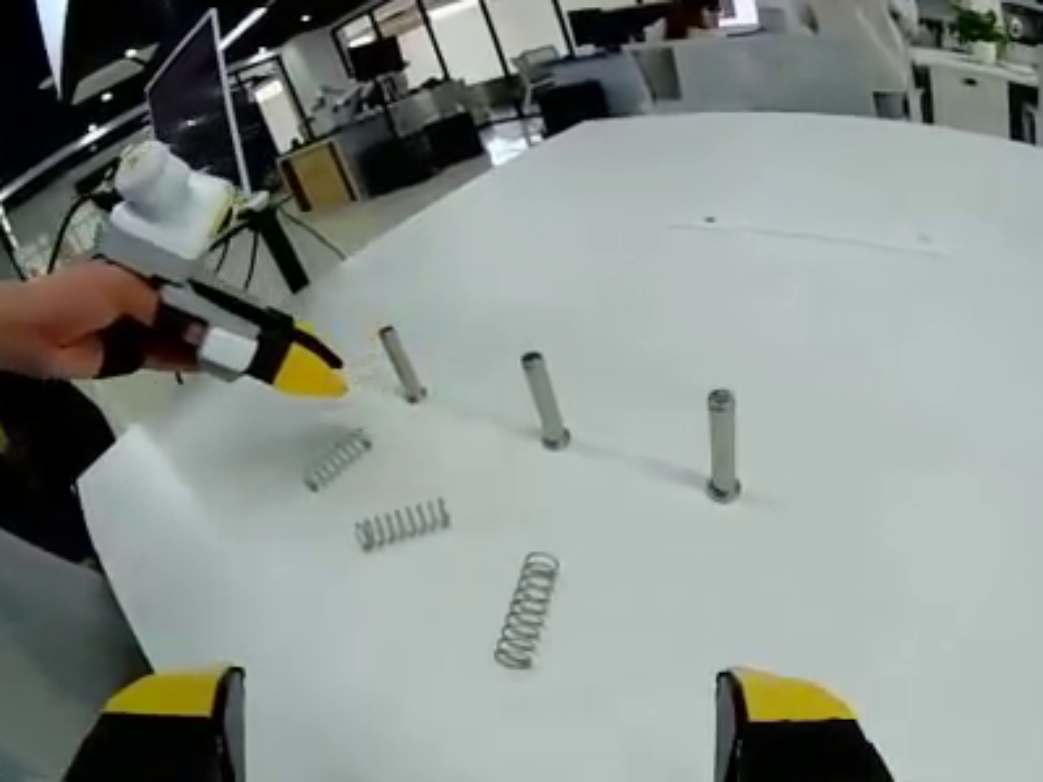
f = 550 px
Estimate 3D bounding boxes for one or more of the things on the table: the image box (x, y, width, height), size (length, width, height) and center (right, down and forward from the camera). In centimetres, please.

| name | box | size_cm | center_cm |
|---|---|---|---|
| metal cylindrical pin | [708, 390, 32, 115] | [1.4, 0.8, 5.5] | [9.2, 2.6, 23.9] |

